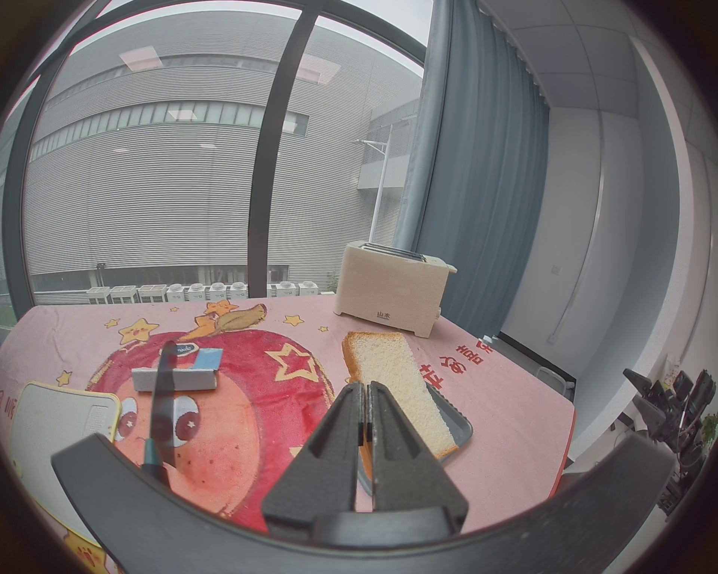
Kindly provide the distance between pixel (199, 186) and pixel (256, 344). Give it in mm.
They're about 606 mm apart.
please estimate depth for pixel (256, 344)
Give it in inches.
About 12.2 in.
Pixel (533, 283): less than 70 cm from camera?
no
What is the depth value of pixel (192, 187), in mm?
It's about 493 mm away.
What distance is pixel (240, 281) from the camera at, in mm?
About 697 mm from the camera.
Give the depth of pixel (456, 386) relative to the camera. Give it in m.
I'd say 0.292 m.
